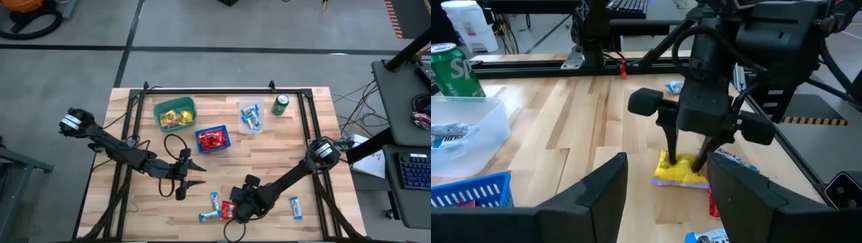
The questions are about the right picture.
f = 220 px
Specify the displacement of the fingertips to the yellow pack at x=680, y=172, resolved along the gripper's left-right, up-down and forward-back axes. Give it in centimeters. Number only. Count right and down and forward as positive.
[3.4, 11.4, 17.0]
